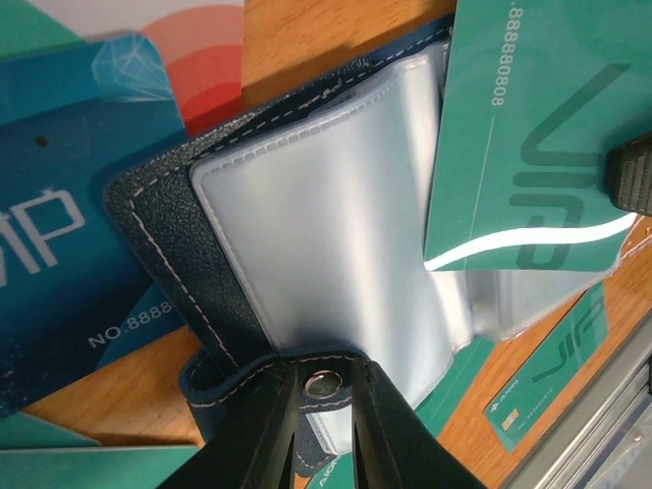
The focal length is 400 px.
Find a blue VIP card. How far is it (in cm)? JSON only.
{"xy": [89, 111], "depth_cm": 6.2}
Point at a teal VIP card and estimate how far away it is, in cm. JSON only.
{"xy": [548, 82], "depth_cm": 8.9}
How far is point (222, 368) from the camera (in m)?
0.09
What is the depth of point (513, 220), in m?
0.11
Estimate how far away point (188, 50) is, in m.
0.07
